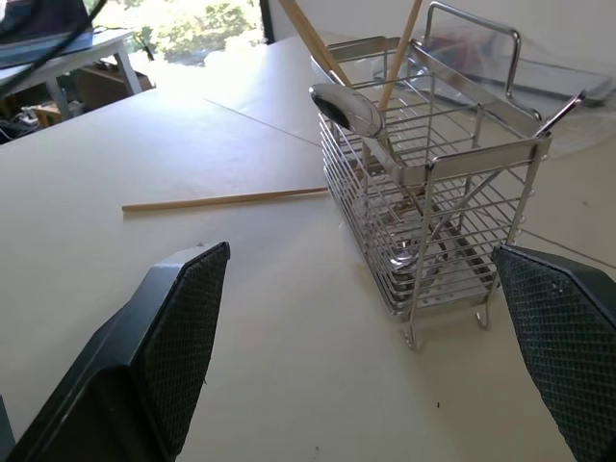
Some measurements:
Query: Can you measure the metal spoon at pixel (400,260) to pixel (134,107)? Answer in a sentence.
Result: Going straight from the metal spoon at pixel (400,260) to pixel (134,107) covers 24.1 inches.
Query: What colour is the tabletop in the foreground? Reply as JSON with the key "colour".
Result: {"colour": "white"}
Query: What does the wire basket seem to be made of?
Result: shiny metal
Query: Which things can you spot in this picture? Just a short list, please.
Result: wire basket, spoons, chopsticks, tables, gripper fingers
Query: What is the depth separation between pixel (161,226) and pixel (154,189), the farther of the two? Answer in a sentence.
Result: Taking pixel (161,226) as the reference, pixel (154,189) is farther away by 2.4 inches.
